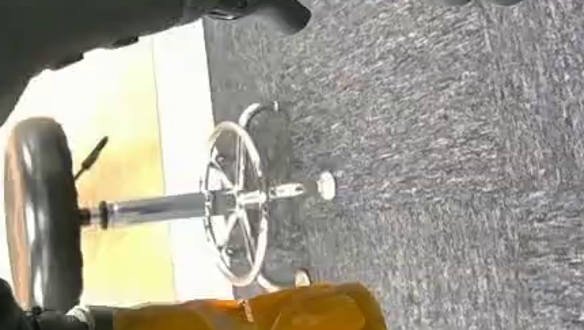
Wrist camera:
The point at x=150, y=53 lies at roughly 141 cm from the camera.
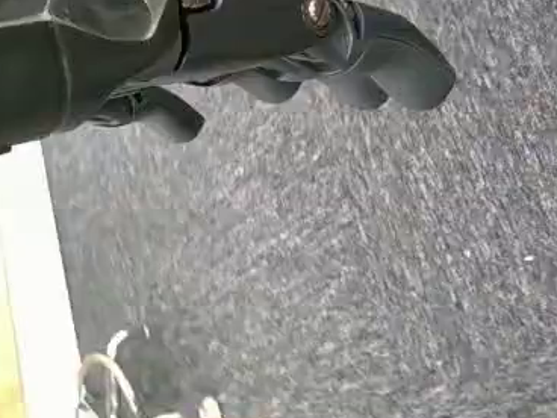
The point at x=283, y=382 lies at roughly 91 cm from the camera.
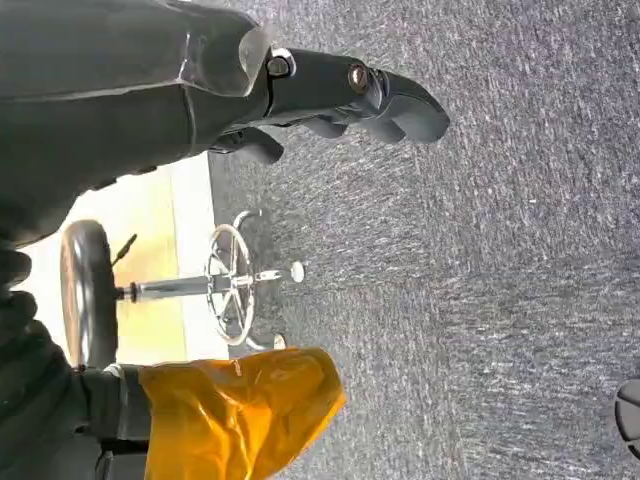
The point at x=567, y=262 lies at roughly 56 cm from the camera.
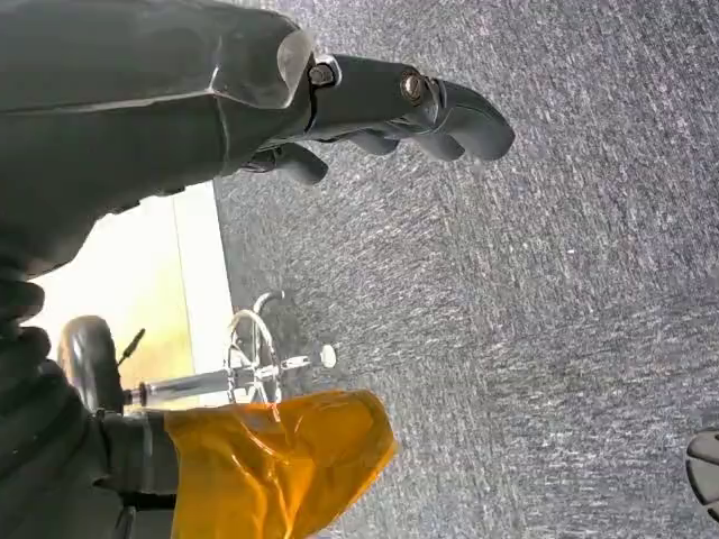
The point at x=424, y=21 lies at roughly 81 cm from the camera.
